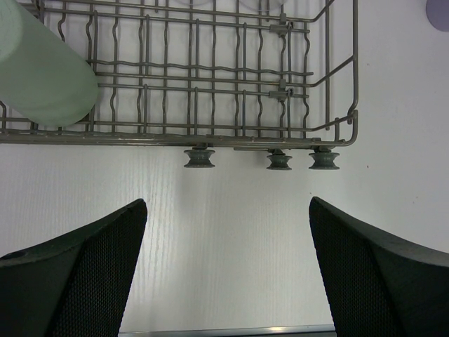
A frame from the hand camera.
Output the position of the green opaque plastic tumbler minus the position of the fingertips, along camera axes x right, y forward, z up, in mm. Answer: [-146, 75, 89]
